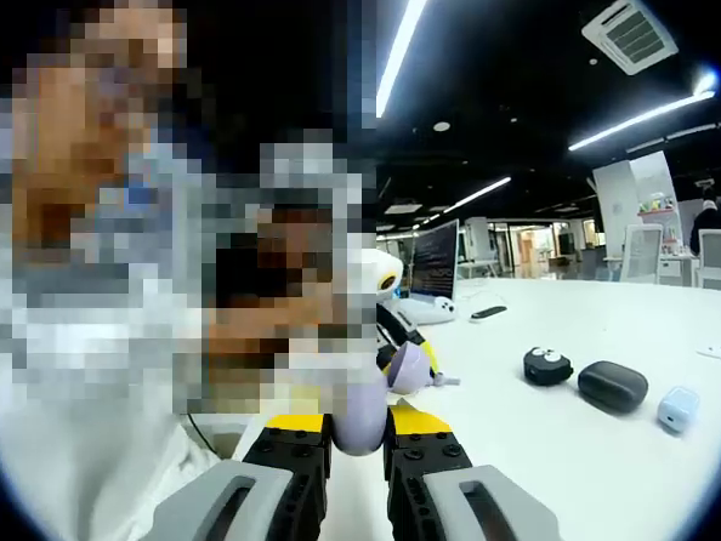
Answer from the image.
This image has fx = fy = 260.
Between pixel column 430, row 263 and pixel column 488, row 455, the object deeper in the scene is pixel column 430, row 263.
Of pixel column 261, row 414 and pixel column 270, row 437, the more distant from the viewpoint is pixel column 261, row 414.
Pixel column 429, row 323 sits 61.0 cm from the camera.
